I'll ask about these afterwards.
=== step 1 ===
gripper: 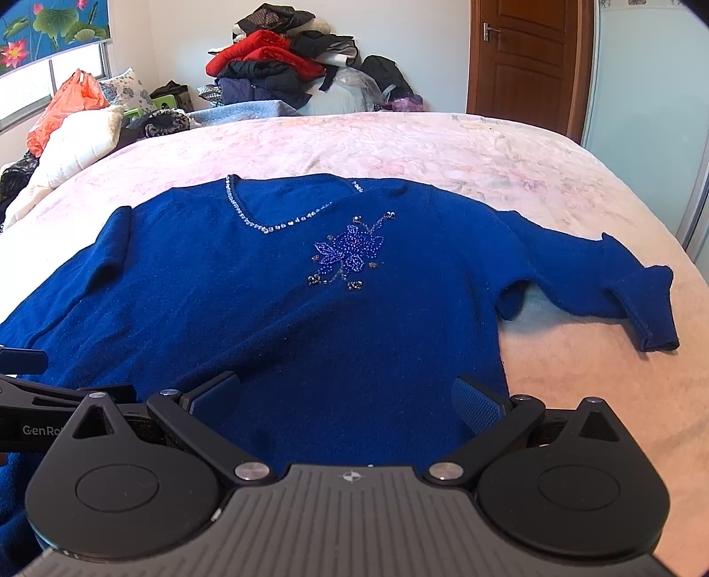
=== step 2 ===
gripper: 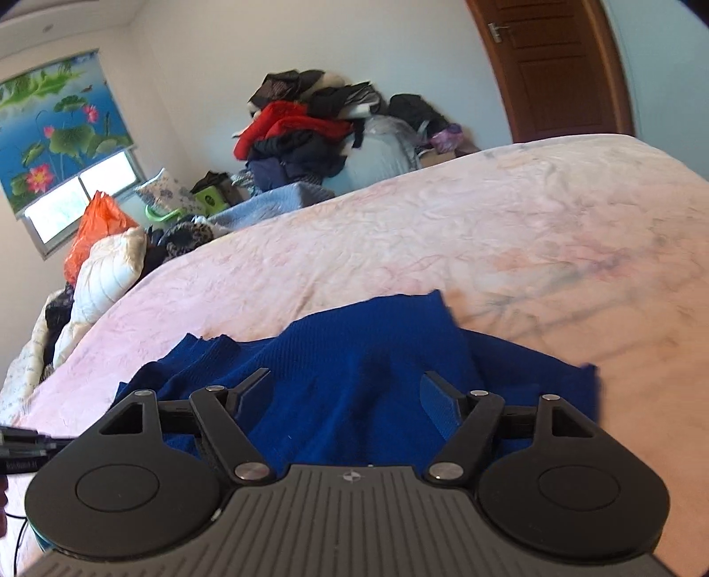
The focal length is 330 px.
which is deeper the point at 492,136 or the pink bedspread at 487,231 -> Out of the point at 492,136 and the pink bedspread at 487,231, the one further from the camera is the point at 492,136.
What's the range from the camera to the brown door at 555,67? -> From where the picture was taken, the brown door at 555,67 is about 139.9 centimetres away.
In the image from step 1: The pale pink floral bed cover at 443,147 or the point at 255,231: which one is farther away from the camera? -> Comparing how far the pale pink floral bed cover at 443,147 and the point at 255,231 are from the camera, the farther is the pale pink floral bed cover at 443,147.
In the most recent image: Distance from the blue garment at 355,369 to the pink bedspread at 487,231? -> The distance of the pink bedspread at 487,231 from the blue garment at 355,369 is about 21.0 centimetres.
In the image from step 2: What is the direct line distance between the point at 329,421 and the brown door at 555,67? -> The actual distance between the point at 329,421 and the brown door at 555,67 is close to 233.1 centimetres.
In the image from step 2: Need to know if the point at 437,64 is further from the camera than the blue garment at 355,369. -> Yes.
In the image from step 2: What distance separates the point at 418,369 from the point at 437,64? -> The segment joining the point at 418,369 and the point at 437,64 has a length of 218.7 centimetres.
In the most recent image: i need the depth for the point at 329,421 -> The z-distance from the camera to the point at 329,421 is 19.4 centimetres.
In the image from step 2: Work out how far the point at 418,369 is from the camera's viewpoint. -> The point at 418,369 appears at a camera distance of 20.0 centimetres.
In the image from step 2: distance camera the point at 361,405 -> The distance from the camera to the point at 361,405 is 19.5 centimetres.
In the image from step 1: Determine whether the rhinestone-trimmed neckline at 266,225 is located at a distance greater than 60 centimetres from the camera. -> No.
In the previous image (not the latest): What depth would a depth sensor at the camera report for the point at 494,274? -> From where the picture was taken, the point at 494,274 is about 21.9 centimetres away.
